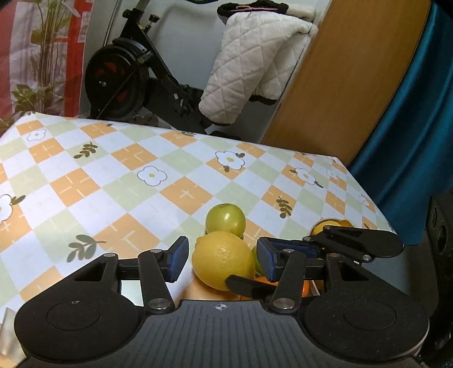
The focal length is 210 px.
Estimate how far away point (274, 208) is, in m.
0.329
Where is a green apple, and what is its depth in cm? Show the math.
Pixel: (225, 220)
Endpoints: (206, 217), (245, 222)
Size in the image = √((245 − 206)² + (222 − 217)²) = 39 px
True size ≈ 4.5 cm
Distance = focal length × true size / size in the image = 210 × 4.5 / 39 = 24.2 cm
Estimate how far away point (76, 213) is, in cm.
20.4
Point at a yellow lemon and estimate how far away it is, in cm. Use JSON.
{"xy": [222, 259], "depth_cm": 18.1}
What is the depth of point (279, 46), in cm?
58.7
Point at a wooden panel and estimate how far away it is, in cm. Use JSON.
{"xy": [348, 76], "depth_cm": 47.4}
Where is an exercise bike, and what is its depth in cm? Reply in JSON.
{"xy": [136, 76], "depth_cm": 89.7}
